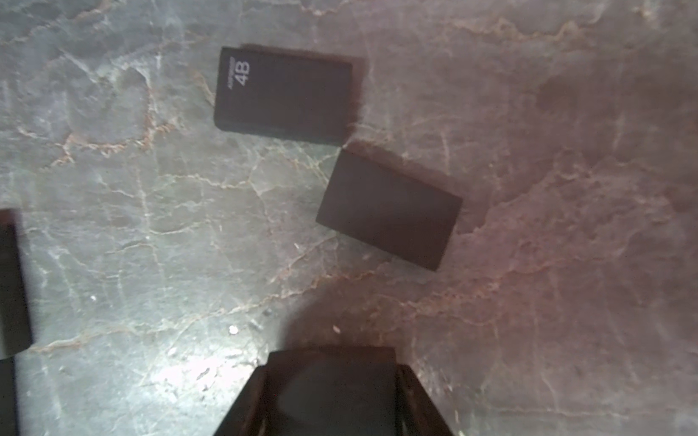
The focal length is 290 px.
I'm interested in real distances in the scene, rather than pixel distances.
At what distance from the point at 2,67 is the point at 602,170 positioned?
0.224 m

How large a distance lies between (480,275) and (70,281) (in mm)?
153

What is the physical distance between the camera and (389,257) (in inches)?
4.19

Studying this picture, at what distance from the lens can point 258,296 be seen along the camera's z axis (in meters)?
0.104

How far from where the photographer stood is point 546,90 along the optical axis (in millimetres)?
108

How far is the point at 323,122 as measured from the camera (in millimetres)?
96

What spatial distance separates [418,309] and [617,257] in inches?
2.95

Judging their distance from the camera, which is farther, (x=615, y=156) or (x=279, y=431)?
(x=615, y=156)

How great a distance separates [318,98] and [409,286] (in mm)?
70

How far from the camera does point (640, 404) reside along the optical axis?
111 millimetres

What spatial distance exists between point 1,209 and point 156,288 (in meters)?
0.064

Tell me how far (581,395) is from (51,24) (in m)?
0.235

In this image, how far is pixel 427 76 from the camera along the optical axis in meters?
0.107

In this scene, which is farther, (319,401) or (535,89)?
(535,89)

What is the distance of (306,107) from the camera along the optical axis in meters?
0.096

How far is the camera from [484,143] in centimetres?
10.8

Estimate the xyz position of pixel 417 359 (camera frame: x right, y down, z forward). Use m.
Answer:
(0.025, 0.049, 0.107)

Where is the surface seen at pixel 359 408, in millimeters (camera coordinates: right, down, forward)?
(3, 56, 88)

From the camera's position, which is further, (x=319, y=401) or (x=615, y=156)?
(x=615, y=156)

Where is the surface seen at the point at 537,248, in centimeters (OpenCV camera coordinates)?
(6.9, 1.1, 10.9)

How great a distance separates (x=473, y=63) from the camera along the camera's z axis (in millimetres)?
107
